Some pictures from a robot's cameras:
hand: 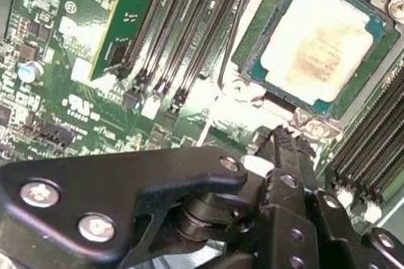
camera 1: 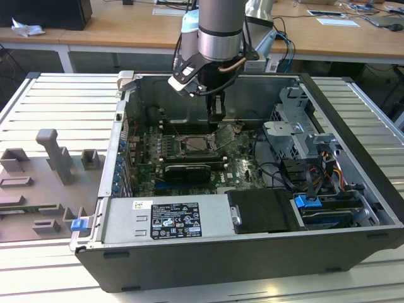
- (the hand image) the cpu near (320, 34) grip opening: 0.04 m.
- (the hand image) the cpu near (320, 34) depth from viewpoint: 0.18 m.
